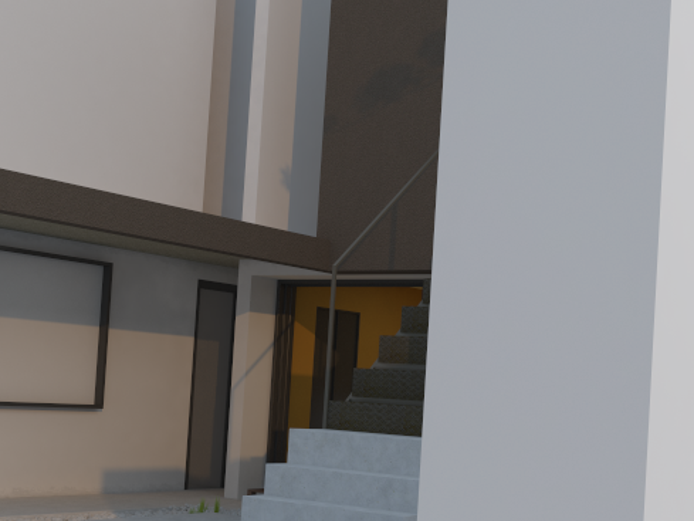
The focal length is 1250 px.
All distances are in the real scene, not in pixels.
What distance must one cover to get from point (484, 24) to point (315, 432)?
17.3 feet

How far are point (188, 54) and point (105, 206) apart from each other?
3785 mm

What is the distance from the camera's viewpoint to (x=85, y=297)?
11.0 meters

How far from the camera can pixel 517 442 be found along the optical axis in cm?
236

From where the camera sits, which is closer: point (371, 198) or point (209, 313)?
point (371, 198)

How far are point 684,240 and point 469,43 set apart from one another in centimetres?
59

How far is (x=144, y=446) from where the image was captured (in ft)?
37.9

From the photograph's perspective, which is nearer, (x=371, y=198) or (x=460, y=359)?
(x=460, y=359)

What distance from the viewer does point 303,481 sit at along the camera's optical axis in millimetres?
7315

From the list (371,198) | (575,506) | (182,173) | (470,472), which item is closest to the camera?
(575,506)

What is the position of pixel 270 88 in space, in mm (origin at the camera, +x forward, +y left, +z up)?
(11772, 700, 1576)

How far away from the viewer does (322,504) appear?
23.1 feet

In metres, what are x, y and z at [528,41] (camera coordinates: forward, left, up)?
(2.45, -0.35, 0.42)

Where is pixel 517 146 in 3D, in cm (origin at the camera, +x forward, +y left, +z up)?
(244, -33, 22)

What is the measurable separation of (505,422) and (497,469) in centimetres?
9

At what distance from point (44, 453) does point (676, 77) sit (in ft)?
30.0

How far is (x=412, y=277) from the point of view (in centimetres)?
1072

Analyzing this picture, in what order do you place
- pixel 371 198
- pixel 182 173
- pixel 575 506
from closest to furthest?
pixel 575 506
pixel 371 198
pixel 182 173

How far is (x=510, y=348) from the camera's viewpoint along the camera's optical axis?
239 cm

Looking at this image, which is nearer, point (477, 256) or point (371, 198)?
point (477, 256)

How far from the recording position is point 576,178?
2351mm

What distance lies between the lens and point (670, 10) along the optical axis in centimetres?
228

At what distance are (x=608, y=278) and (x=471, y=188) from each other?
0.36m
